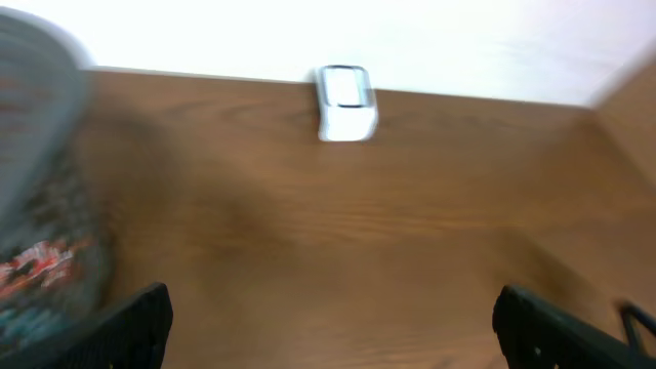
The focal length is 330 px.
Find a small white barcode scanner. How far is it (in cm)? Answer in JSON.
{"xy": [344, 91], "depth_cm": 58.0}
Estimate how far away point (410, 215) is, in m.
0.556
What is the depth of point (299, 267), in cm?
45.5
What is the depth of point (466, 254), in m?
0.541
